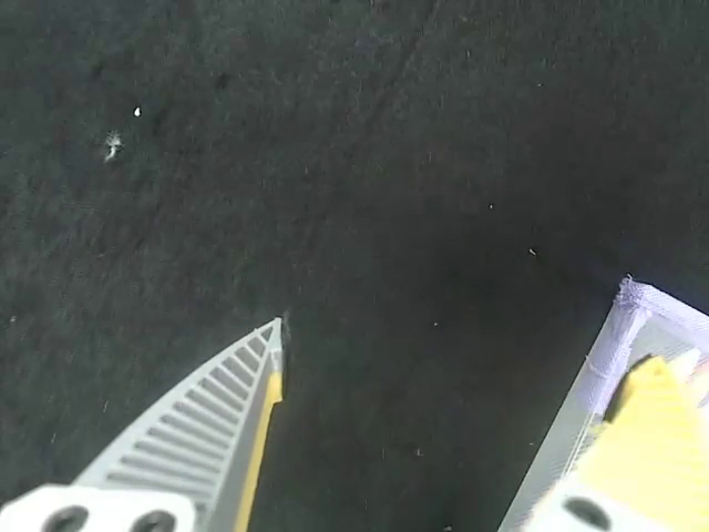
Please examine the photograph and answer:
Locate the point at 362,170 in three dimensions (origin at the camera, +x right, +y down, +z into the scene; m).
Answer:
(0.005, -0.053, 0.274)

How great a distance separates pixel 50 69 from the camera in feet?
0.791

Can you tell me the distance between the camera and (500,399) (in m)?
0.283

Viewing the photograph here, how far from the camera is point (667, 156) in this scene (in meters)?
0.314

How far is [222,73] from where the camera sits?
26.1 cm

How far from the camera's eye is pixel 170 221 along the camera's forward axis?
251 millimetres

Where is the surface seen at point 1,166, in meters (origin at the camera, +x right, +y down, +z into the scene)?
(-0.165, -0.047, 0.233)

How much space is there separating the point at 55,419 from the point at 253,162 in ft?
0.504

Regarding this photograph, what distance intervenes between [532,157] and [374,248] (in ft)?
0.361

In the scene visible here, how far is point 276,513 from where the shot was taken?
0.250 m

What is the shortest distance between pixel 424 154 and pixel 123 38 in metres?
0.165

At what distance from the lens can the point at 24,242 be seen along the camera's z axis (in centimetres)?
23.3

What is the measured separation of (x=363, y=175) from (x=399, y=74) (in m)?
0.061

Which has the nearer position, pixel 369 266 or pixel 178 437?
pixel 178 437

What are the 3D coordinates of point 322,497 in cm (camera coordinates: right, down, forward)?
(-1.6, 11.8, 25.8)

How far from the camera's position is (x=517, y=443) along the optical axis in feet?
0.928

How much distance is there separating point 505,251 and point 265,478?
0.585ft

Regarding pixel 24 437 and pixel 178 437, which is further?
pixel 24 437

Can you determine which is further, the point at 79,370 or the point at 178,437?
the point at 79,370

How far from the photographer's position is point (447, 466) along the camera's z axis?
27.4 cm

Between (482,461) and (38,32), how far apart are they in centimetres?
31.5
